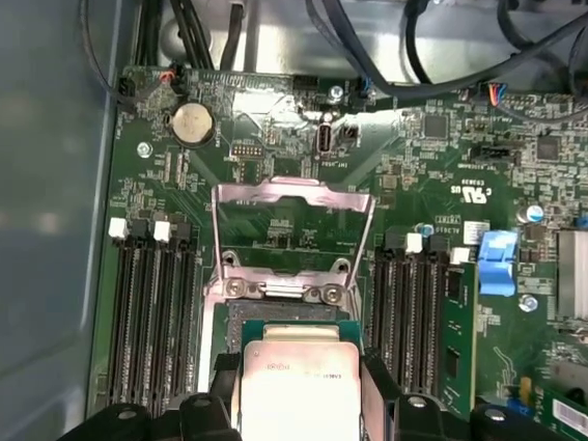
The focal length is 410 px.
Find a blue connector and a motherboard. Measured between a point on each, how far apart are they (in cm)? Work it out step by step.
Blue connector: at (500, 243), depth ≈ 19.6 cm
Motherboard: at (272, 196), depth ≈ 15.4 cm
Difference in the image plane ≈ 11.1 cm
Depth difference = 19.6 - 15.4 = 4.2 cm
Distance = sqrt(difference in the image plane^2 + depth difference^2) = sqrt(11.1^2 + 4.2^2) = 11.9 cm
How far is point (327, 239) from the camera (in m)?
0.203
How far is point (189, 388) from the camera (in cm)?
19.5
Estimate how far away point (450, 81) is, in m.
0.203
